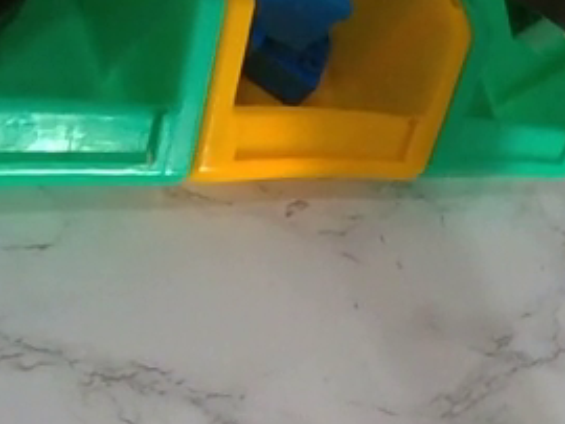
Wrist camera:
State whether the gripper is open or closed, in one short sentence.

It's not clear, as only dark shapes at the top corners might be part of the gripper.

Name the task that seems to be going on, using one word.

Sorting

Does the gap between the lens and the point at (402, 159) exceed 20 centimetres?

Yes.

In terms of distance from the camera, does the point at (503, 157) exceed the point at (99, 15)?

Yes.

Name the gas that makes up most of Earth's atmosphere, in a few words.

Nitrogen gas

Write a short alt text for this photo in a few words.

Green and yellow bins on a marble-patterned surface

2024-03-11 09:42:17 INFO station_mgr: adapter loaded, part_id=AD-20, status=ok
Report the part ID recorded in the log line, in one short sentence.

The part ID is AD-20.

